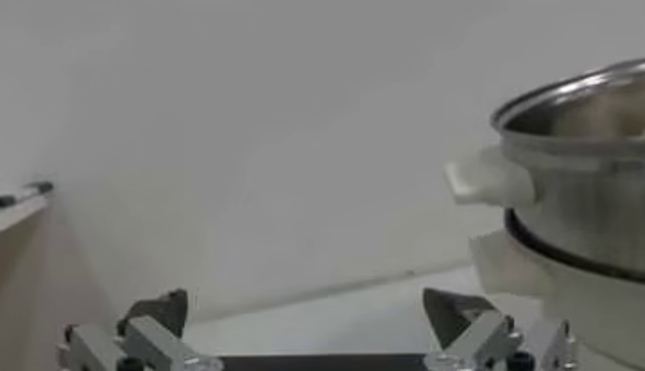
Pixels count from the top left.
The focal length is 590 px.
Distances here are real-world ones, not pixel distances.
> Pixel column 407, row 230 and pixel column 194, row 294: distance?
About 28.2 centimetres, straight-line.
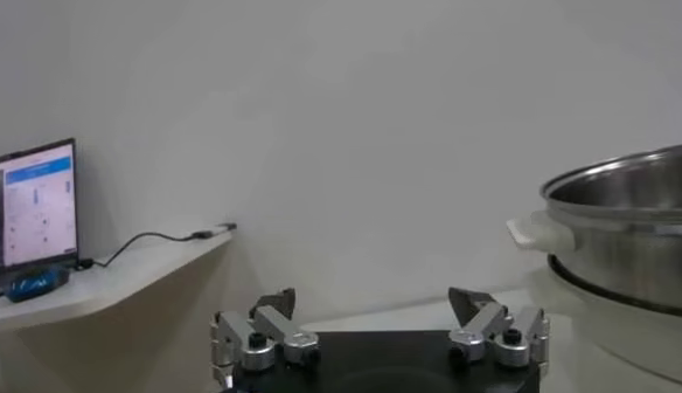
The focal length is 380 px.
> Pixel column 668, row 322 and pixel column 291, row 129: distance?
About 58.5 centimetres, straight-line.
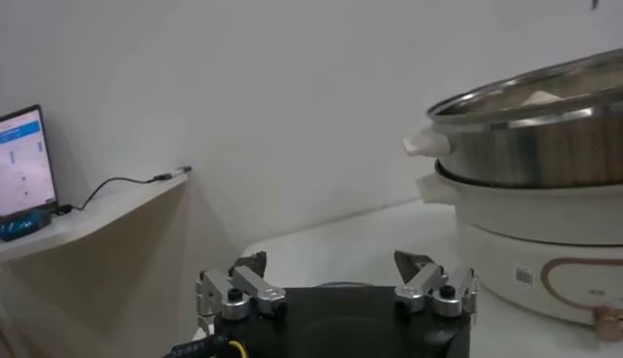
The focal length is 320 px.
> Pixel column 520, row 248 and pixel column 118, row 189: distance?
About 78.7 centimetres, straight-line.
